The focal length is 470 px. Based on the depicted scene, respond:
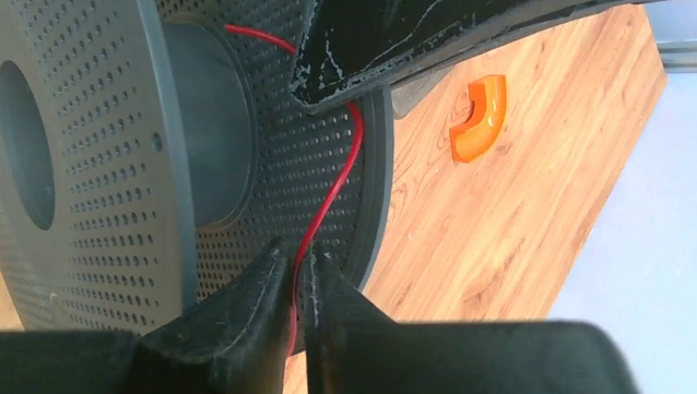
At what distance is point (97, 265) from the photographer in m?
0.12

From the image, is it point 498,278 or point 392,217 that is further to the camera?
point 498,278

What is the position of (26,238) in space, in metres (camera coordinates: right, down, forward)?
(-0.119, 0.015, 0.165)

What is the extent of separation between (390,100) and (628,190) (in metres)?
0.63

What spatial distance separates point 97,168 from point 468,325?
104 millimetres

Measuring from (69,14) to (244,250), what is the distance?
0.299 ft

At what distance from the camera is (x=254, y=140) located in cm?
15.1

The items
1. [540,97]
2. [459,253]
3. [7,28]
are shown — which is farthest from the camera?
[540,97]

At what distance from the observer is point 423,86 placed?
14.41 inches

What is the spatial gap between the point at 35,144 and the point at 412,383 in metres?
0.17

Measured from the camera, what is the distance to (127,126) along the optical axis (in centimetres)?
9.6

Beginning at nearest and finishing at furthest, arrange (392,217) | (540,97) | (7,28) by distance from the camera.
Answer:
1. (7,28)
2. (392,217)
3. (540,97)

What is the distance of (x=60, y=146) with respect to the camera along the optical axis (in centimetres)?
12.2

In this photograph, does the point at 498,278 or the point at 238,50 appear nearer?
the point at 238,50

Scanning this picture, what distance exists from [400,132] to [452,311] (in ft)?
0.68

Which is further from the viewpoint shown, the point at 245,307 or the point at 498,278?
the point at 498,278

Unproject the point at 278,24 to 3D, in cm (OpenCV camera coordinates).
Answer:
(-2.1, -5.0, 13.5)

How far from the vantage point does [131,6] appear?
8.3cm

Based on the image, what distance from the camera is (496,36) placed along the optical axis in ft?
0.32

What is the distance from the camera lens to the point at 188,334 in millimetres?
75

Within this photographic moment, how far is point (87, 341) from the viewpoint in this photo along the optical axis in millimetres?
33

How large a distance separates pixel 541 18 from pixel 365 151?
53mm

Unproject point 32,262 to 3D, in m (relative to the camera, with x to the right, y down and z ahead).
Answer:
(-0.118, 0.024, 0.166)
